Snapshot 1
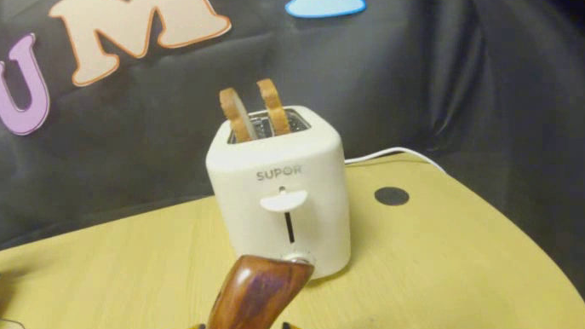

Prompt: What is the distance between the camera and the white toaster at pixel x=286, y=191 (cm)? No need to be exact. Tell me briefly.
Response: It's roughly 22 centimeters from the lens.

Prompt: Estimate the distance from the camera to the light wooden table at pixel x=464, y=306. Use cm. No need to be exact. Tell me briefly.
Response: It's about 19 centimeters away.

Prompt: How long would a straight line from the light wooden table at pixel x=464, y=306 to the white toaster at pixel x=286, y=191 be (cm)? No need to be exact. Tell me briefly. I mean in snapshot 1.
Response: That's roughly 22 centimeters.

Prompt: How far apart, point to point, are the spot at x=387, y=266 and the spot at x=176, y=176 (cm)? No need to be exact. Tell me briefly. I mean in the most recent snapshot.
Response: My estimate is 49 centimeters.

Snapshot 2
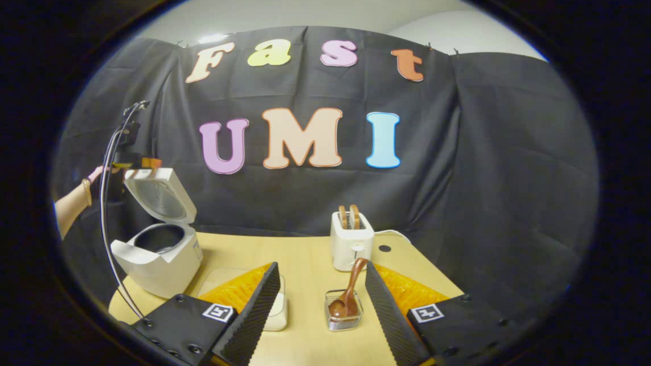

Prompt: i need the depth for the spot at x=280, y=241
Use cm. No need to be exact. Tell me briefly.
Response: Around 73 centimeters.

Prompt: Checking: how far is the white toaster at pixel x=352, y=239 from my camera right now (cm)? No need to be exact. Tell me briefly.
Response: 51 centimeters, roughly.

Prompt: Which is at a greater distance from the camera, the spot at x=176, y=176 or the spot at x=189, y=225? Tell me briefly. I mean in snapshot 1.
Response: The more distant is the spot at x=176, y=176.

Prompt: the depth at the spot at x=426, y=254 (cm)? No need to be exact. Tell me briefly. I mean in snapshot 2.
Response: Its depth is about 90 centimeters.

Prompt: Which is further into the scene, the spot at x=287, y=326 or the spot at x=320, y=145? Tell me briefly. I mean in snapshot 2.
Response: The farther one is the spot at x=320, y=145.

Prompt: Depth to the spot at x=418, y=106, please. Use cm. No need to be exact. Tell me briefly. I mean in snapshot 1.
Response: Its depth is about 56 centimeters.

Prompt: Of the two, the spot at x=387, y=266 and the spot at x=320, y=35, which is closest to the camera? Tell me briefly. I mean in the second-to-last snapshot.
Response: The spot at x=387, y=266 is closer to the camera.

